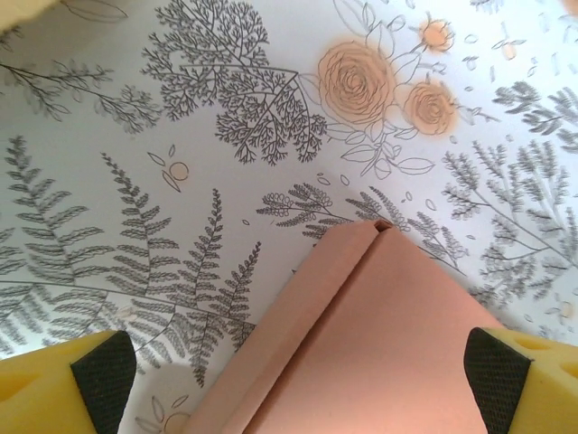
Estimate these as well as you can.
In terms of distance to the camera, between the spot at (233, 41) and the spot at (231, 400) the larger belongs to the spot at (233, 41).
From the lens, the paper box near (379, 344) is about 0.121 metres away.
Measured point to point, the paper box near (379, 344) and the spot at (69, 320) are 0.112 metres apart.
